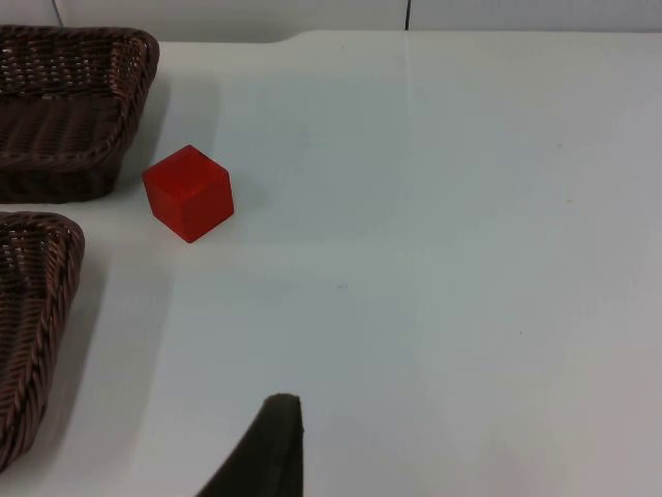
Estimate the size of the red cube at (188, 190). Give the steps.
Real span ≈ 6.7 cm
Endpoints: (169, 156), (211, 229)
Span in the image = √((211 - 169)² + (229 - 156)²) = 84 px
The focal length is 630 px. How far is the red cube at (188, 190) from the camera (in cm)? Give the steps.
Distance = focal length · real span / span in the image = 630 · 6.7 / 84 = 50.2 cm
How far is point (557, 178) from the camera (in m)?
0.567
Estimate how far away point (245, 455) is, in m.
0.090
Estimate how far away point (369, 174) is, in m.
0.570
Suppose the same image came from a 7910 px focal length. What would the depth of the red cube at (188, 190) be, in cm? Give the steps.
Distance = focal length · real span / span in the image = 7910 · 6.7 / 84 = 630.9 cm
